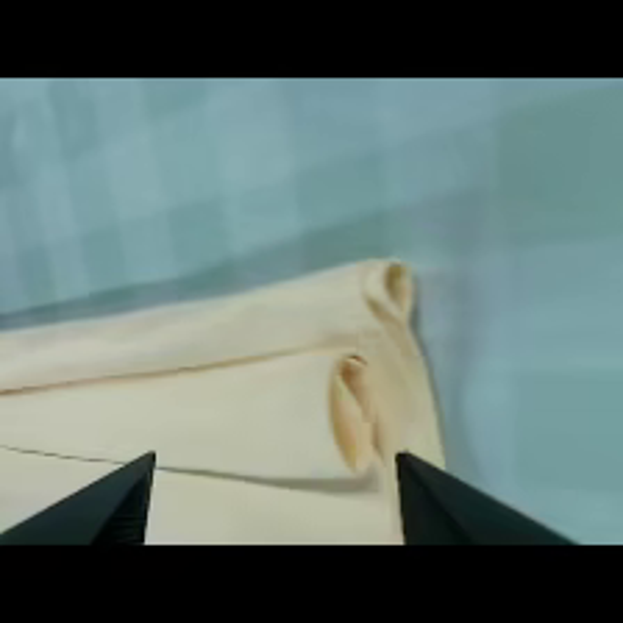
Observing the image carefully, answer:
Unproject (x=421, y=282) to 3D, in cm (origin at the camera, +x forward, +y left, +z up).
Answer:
(21.9, -5.2, 2.2)

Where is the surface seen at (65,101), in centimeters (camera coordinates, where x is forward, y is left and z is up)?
(33.5, 10.7, 12.8)

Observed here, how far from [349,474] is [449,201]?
11.7cm

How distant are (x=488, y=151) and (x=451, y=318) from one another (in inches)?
2.13

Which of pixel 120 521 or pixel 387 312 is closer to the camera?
pixel 120 521

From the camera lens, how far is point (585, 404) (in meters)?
0.19

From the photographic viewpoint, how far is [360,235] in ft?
0.76

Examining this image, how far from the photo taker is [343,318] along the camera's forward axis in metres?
0.24

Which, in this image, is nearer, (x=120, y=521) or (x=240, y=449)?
(x=120, y=521)

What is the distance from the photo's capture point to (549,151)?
17.9 cm

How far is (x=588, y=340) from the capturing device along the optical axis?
0.609 ft

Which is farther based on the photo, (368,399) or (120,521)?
(368,399)

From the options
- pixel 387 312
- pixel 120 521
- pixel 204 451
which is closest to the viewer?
pixel 120 521

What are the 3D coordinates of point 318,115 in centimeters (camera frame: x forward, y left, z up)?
(22.9, -1.7, 8.3)

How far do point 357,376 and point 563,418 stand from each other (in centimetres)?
7.7

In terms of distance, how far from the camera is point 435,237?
21.1 cm

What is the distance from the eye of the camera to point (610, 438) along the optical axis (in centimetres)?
18.8

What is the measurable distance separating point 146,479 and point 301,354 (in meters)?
0.10

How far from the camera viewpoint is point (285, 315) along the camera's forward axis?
0.26 m

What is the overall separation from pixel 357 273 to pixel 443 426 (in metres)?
0.06

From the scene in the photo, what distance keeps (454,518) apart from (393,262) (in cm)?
10.0

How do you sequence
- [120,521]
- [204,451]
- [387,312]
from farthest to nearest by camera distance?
[204,451] > [387,312] > [120,521]

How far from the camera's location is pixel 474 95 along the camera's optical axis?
7.46 inches
